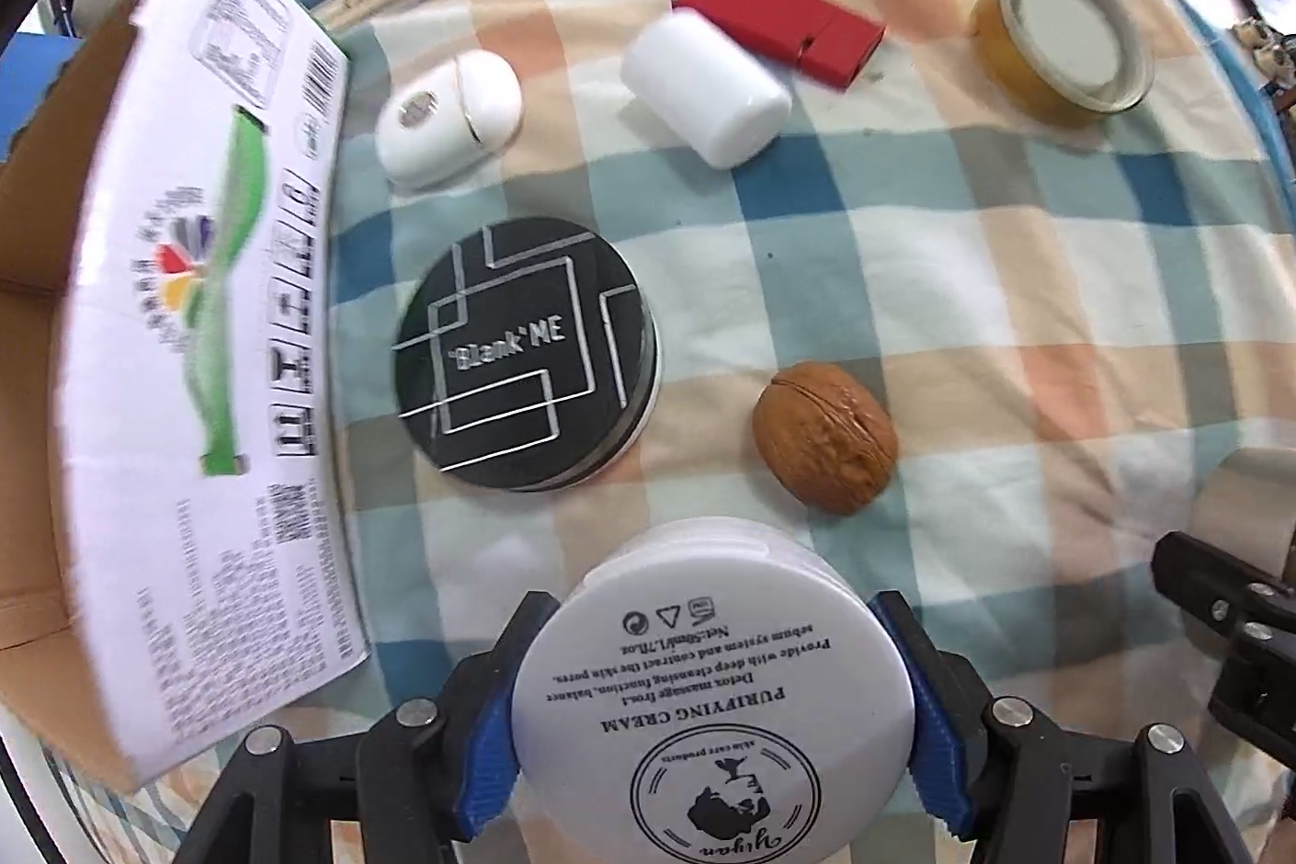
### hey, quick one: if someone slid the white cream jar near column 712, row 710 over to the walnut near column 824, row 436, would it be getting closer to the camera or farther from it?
farther

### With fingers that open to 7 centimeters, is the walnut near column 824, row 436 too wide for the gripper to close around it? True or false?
false

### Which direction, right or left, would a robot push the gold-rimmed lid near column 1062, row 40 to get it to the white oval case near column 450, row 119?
left

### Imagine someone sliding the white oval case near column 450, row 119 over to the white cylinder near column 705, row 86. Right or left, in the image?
right

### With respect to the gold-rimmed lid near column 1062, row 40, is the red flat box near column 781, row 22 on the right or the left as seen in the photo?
left

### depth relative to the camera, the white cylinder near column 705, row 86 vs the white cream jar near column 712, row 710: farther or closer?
farther

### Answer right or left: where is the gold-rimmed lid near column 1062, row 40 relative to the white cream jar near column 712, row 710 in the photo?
right

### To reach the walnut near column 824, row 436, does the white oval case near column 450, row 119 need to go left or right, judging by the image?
right

